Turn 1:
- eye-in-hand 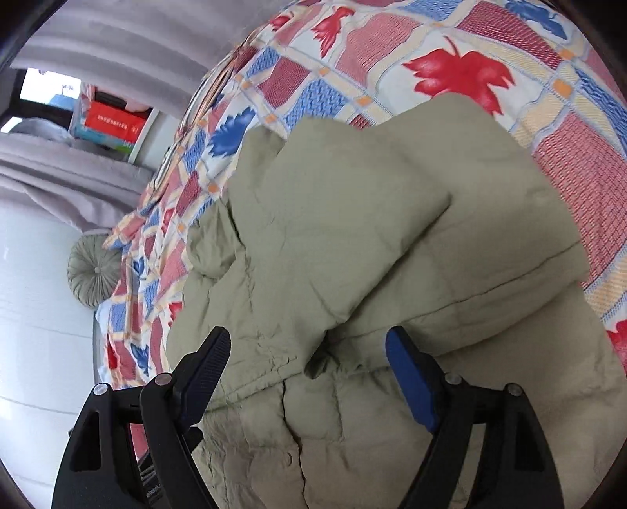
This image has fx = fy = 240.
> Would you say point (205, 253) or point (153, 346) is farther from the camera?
point (153, 346)
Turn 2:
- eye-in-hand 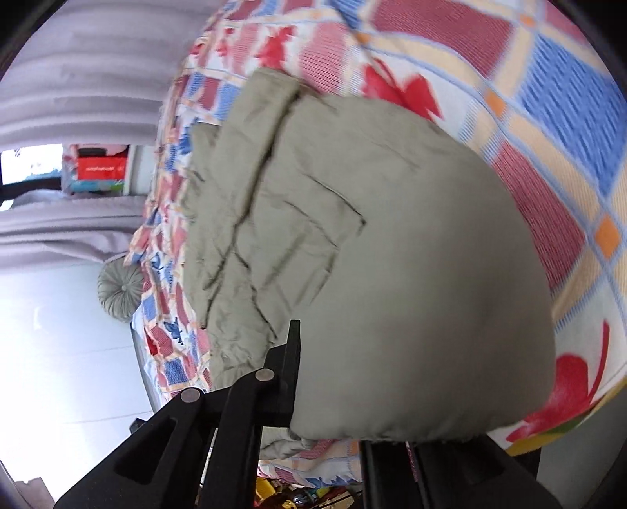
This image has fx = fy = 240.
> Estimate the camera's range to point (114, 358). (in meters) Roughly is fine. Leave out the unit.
0.93
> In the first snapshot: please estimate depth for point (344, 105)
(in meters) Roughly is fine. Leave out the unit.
0.25
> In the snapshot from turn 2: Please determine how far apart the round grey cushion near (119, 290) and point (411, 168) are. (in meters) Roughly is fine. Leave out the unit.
1.45
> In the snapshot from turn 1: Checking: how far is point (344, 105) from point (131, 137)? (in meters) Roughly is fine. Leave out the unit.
1.17
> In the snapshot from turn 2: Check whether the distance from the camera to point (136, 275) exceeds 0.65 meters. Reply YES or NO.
YES
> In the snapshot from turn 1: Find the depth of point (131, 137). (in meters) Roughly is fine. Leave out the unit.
0.83
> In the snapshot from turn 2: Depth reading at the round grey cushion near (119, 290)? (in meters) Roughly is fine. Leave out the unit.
1.05
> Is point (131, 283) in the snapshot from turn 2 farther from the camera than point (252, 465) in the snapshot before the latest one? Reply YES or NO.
YES
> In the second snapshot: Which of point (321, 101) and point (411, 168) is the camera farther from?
point (321, 101)
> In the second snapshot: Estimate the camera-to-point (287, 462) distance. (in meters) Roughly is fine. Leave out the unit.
0.30
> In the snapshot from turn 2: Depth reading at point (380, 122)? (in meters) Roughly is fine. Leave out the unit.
0.14
